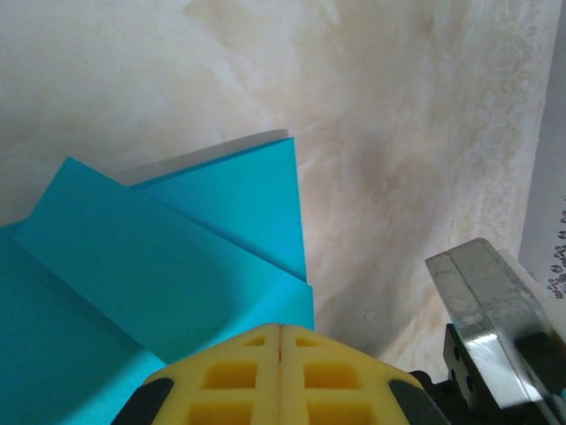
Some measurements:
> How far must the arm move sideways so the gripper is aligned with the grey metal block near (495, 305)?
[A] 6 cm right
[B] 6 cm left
A
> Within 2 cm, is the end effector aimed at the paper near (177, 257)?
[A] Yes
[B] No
B
